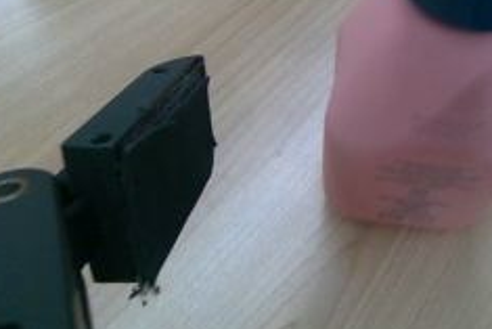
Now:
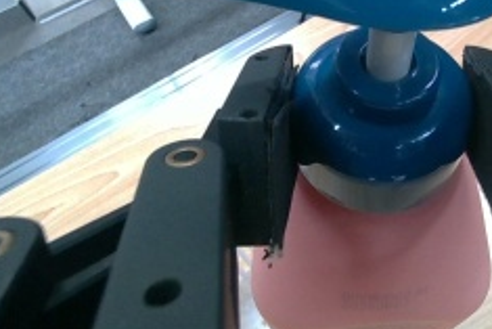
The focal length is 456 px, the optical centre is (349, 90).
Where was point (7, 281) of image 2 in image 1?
on the gripper
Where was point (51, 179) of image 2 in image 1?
out of view
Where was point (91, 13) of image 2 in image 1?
out of view
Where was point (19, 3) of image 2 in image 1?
out of view
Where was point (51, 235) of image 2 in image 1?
out of view
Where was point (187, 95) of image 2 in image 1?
out of view
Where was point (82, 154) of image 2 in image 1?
out of view
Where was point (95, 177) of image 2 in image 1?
out of view
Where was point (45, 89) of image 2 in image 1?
out of view
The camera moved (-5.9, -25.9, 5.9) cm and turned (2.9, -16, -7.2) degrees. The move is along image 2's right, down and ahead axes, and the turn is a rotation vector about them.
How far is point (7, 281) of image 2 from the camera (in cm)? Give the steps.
Match in image 1: it moves with the camera, so can't triangulate
Estimated depth ≈ 4.7 cm
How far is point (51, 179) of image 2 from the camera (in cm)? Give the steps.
Match in image 1: out of view, so can't triangulate
Estimated depth ≈ 36.0 cm
